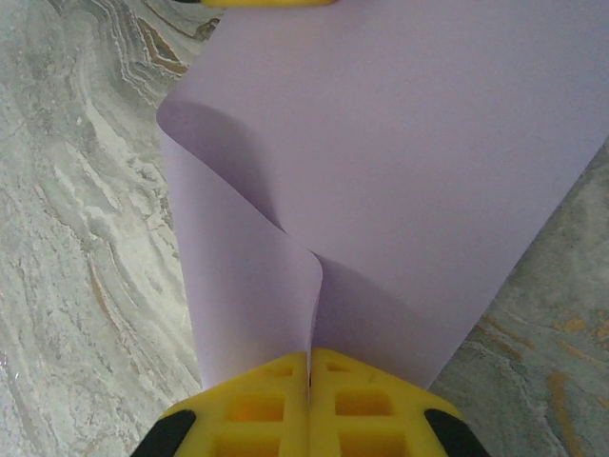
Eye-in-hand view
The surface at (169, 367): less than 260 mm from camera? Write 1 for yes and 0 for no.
1

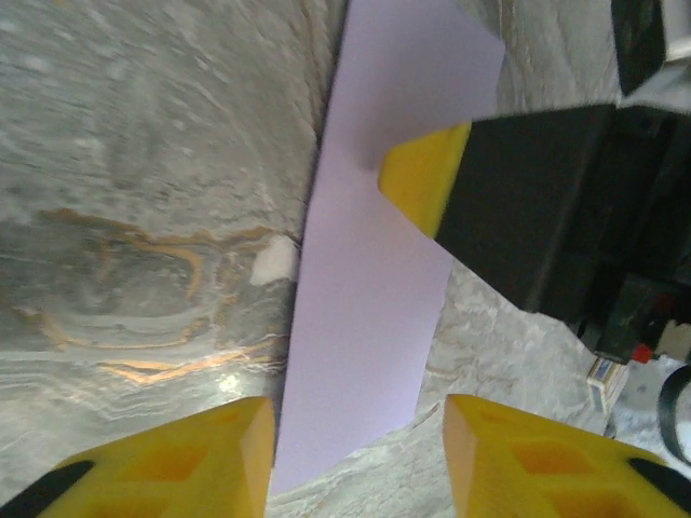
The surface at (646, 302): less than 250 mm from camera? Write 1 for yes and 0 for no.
1

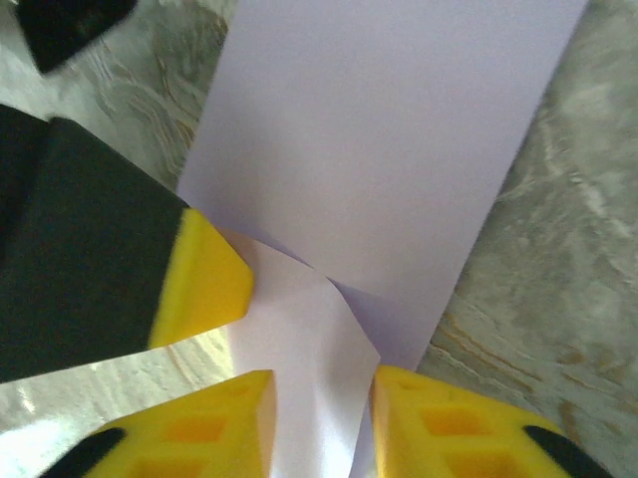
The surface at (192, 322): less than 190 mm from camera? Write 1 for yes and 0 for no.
1

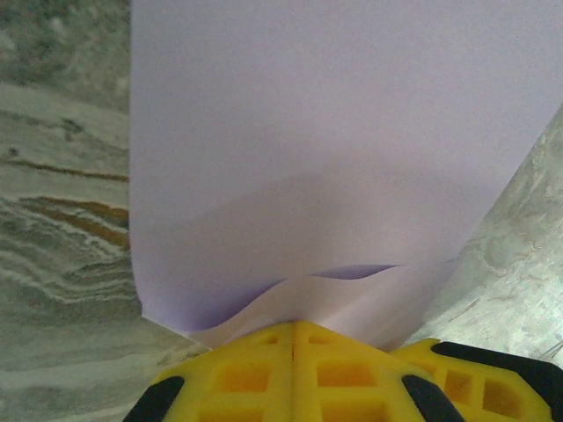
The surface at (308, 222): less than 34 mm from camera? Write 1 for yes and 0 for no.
0

